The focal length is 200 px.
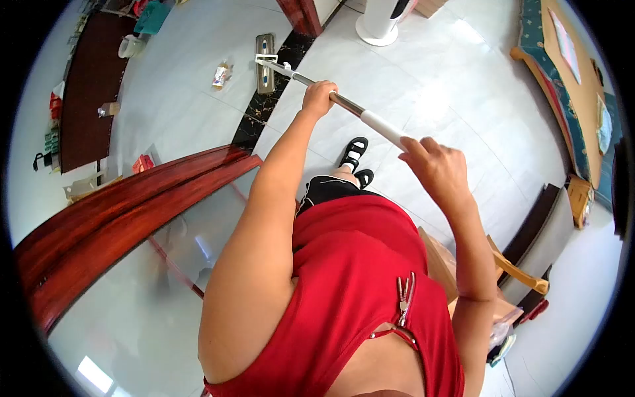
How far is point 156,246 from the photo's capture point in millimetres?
439

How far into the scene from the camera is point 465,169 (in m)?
0.238

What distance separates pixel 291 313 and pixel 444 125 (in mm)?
1408

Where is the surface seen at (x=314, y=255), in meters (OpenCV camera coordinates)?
(-0.005, 0.090, 0.261)

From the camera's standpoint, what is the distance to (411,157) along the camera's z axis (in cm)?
27.9

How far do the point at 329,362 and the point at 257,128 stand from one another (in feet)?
4.444

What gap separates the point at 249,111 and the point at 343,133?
653 millimetres

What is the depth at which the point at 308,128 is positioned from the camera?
43.0cm

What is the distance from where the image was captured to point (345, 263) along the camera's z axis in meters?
0.230

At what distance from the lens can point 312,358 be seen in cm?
12.9

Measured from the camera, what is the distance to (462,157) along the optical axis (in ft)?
0.778

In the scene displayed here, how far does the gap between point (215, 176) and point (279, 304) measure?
2.834 ft

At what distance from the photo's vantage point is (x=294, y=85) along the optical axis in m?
1.176

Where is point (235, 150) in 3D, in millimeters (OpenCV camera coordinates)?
(-577, -262, 1315)

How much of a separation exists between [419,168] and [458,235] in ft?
0.405

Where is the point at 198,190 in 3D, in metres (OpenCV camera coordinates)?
(-0.481, 0.010, 0.720)

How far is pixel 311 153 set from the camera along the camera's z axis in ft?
4.271
